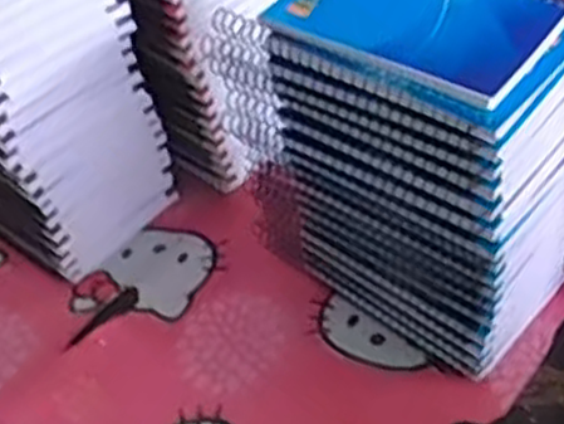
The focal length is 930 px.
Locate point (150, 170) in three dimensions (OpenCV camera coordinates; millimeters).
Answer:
(-83, -27, 606)

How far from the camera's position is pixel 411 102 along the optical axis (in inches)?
15.88

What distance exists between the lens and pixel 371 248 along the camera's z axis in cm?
50.2

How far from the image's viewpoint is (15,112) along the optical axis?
0.504m

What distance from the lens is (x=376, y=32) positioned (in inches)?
16.85

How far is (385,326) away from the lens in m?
0.542

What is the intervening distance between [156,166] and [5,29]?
0.520 feet

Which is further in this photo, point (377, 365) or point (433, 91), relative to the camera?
point (377, 365)

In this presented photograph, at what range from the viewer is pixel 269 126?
49.3cm

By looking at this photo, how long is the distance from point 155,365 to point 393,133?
0.714 feet

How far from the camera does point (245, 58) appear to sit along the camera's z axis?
469 mm

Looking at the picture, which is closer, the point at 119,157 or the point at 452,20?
the point at 452,20

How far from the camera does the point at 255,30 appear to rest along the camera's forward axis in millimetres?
455

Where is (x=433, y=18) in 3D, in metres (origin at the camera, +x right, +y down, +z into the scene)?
(0.071, -0.090, 0.425)

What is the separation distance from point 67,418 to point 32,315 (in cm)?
8.3

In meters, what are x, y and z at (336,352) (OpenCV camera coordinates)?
(0.032, 0.080, 0.544)

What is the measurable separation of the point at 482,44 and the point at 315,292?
0.704 feet

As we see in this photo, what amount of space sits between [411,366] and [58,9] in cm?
27.1

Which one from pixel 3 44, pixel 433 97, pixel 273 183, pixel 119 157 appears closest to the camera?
pixel 433 97

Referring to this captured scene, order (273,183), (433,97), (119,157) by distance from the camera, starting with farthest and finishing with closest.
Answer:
(119,157)
(273,183)
(433,97)

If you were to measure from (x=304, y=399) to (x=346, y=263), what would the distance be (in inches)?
3.05

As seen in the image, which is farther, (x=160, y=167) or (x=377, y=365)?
(x=160, y=167)

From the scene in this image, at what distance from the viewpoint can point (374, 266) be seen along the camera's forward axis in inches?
20.21
